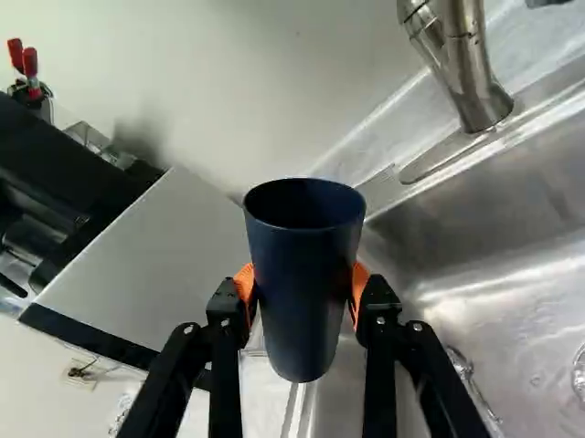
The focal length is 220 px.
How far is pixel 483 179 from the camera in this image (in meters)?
0.28

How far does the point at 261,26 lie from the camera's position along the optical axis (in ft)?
1.14

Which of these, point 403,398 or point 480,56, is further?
point 403,398

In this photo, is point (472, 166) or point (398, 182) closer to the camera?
point (472, 166)

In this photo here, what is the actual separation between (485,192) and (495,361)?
23.6 centimetres

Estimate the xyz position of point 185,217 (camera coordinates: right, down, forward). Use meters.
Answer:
(-0.240, -0.021, 0.456)

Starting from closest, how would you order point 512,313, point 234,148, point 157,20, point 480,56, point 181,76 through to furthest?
point 480,56 → point 512,313 → point 157,20 → point 181,76 → point 234,148

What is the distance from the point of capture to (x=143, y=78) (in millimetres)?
447

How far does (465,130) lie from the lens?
290 millimetres

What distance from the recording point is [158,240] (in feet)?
1.33

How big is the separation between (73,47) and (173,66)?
0.761ft

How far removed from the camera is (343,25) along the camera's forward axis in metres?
0.32

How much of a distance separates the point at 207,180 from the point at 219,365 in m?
0.59

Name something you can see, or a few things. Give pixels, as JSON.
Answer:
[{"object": "dark blue cup", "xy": [304, 275]}]

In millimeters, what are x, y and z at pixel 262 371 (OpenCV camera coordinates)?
(-61, 235, 355)

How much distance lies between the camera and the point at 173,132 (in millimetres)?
528

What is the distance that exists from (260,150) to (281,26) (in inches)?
8.91

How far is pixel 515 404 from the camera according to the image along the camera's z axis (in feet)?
0.85
